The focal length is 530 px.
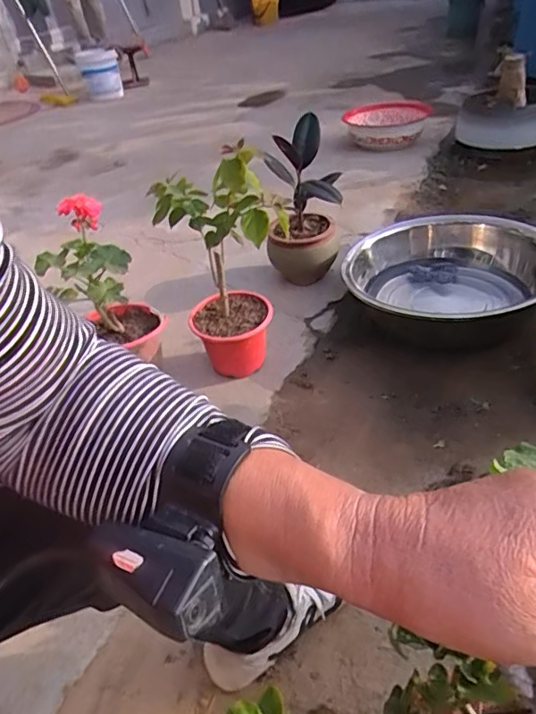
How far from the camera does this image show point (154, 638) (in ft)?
2.21

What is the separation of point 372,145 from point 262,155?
2.602 feet

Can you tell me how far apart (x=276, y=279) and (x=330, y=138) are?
0.93 metres

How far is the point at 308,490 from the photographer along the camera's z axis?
0.781ft

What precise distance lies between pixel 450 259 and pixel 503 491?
1.10 metres

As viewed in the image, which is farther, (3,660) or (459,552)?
(3,660)

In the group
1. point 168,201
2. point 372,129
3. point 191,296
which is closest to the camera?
point 168,201

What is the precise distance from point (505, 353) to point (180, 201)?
0.68 m

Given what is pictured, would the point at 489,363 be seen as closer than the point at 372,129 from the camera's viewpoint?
Yes

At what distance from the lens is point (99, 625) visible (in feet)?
2.22

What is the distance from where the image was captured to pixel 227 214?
910 millimetres

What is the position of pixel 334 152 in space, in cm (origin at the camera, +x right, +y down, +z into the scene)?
(24.4, -75.1, 193.3)

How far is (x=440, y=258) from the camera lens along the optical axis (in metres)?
1.23

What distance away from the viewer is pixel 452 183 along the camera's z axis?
1.67 meters

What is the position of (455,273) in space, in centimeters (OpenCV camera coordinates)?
(44.0, -19.5, 123.4)

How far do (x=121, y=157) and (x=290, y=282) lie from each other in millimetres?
1245

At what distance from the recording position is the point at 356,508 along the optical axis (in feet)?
0.75

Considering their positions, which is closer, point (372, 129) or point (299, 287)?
point (299, 287)

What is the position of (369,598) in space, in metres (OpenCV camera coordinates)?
(0.042, 0.100, 0.216)

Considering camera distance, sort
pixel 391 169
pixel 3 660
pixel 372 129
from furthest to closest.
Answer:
pixel 372 129, pixel 391 169, pixel 3 660

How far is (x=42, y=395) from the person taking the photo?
0.873 feet

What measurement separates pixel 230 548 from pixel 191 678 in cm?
49.3

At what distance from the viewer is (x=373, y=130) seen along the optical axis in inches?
74.73
